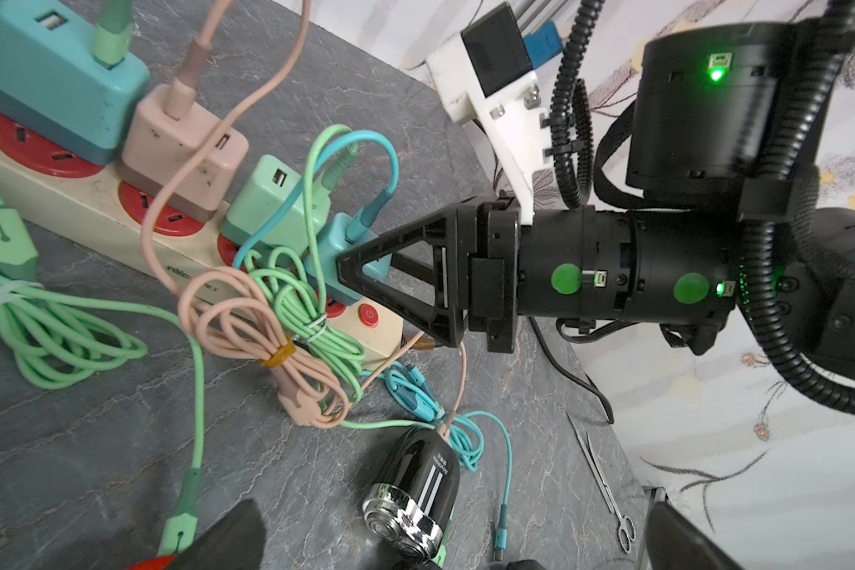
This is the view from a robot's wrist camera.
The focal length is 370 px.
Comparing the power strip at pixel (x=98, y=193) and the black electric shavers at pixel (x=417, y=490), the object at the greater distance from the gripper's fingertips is the power strip.
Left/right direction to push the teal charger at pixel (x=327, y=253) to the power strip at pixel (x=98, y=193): left.
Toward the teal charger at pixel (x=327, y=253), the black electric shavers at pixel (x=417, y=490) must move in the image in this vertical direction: up.
